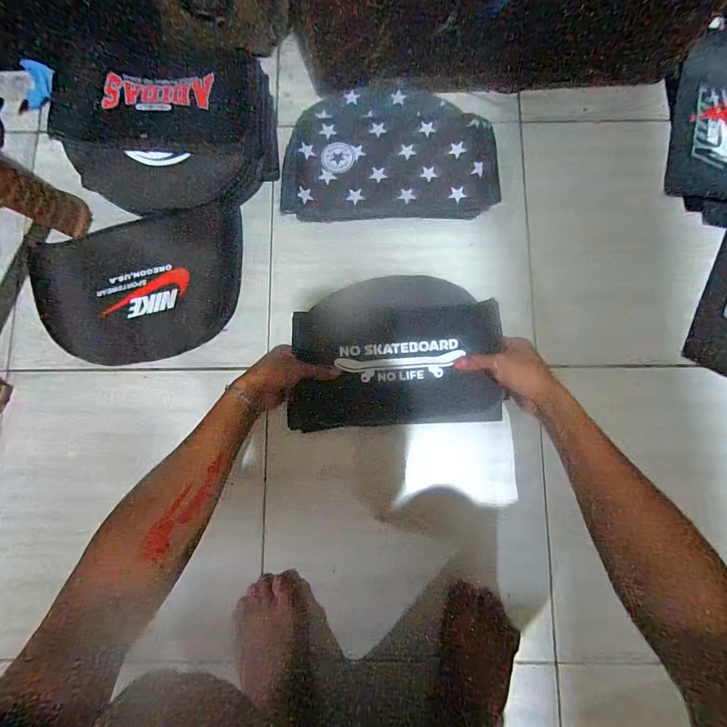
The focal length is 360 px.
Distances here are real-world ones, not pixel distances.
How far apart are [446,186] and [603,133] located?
27.0 centimetres

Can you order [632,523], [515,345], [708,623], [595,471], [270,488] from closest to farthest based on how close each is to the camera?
[708,623] → [632,523] → [595,471] → [515,345] → [270,488]

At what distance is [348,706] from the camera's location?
1.464 feet

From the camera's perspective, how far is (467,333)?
0.492 m

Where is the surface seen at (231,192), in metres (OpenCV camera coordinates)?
(-0.206, -0.266, 0.567)

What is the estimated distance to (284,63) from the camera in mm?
604

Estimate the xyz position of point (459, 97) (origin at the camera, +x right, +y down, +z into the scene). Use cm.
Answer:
(15.6, -43.4, 59.3)

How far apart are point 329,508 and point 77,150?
639 millimetres

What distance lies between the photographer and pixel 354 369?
0.499 m

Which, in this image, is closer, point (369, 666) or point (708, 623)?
point (708, 623)

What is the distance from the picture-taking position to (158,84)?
51.8cm

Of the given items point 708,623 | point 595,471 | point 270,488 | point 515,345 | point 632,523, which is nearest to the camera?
point 708,623

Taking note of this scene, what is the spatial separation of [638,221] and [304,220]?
0.504m

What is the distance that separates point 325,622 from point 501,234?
24.27 inches

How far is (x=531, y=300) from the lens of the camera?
55.4 centimetres

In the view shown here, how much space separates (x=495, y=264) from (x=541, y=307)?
3.77 inches

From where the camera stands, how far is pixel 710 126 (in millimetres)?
570

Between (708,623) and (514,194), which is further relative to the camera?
(514,194)

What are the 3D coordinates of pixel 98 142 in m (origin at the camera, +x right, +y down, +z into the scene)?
(-0.387, -0.322, 0.530)

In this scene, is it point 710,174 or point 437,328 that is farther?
point 710,174

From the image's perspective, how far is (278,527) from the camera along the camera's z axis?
527 mm

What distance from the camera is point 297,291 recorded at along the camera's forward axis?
1.834 ft

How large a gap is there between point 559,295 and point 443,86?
390mm
